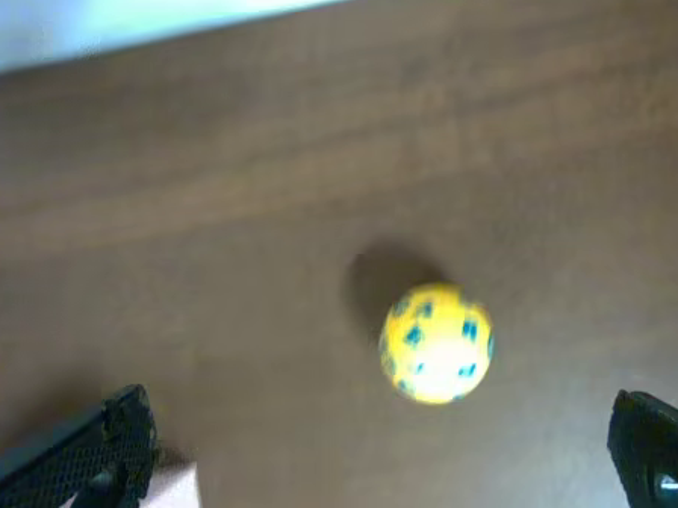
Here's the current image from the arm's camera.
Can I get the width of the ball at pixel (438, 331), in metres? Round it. 0.06 metres.
